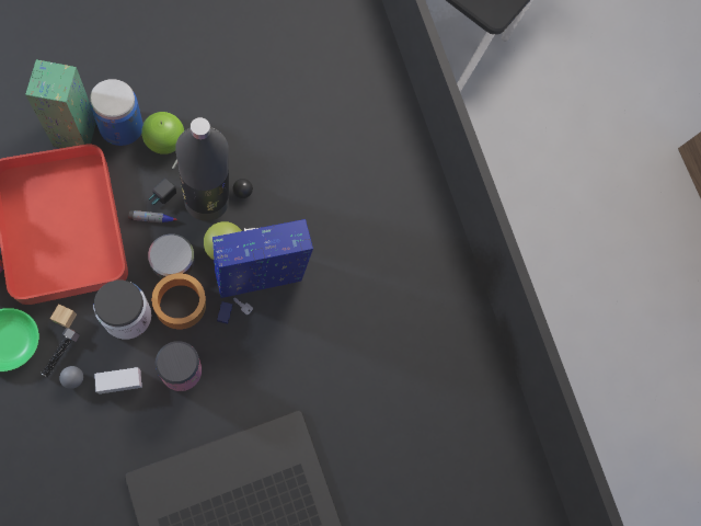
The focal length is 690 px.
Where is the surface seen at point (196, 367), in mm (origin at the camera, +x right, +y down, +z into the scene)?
(-264, 179, 1172)

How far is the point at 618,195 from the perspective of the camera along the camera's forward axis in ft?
8.67

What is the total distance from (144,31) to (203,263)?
1.760ft

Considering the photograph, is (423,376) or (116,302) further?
(423,376)

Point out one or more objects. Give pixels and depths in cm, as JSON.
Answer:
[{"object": "box", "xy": [262, 258], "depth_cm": 114.7}, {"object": "cube", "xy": [64, 316], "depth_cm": 123.6}]

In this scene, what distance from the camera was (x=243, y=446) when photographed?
4.066ft

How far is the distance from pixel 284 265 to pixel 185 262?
21.0cm

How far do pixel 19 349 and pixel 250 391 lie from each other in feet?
1.39

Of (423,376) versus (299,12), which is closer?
(423,376)

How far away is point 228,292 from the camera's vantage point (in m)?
1.29

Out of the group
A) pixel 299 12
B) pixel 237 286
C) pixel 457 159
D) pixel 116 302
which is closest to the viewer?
pixel 116 302

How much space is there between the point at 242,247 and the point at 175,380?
0.25 meters

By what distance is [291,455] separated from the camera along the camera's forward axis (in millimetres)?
1249

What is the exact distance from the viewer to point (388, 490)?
1.27m

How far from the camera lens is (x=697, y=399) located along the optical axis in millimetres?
2448

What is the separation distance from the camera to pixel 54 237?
130.2 cm

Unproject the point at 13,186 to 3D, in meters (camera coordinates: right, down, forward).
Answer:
(-0.651, -0.147, 1.317)

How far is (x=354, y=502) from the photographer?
1254mm
